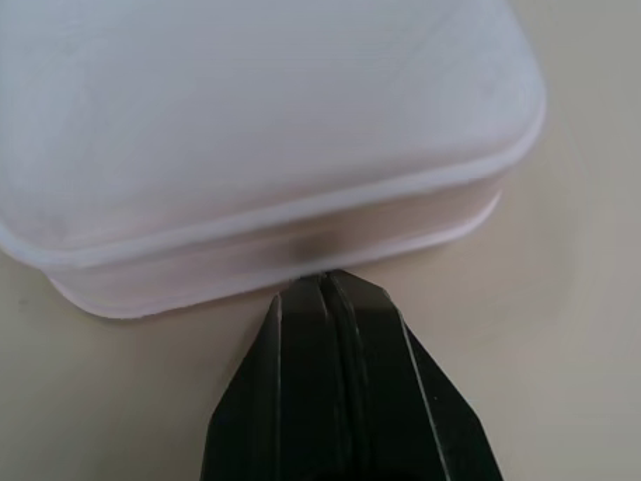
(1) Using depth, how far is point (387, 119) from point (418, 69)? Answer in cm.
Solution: Around 1.1 centimeters.
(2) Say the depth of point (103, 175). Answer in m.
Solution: Around 0.077 meters.
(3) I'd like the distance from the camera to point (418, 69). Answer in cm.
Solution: Around 8.7 centimeters.
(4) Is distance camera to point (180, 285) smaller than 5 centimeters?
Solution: No.
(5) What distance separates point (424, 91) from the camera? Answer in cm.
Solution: Around 8.5 centimeters.
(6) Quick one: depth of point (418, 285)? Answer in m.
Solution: Around 0.104 meters.
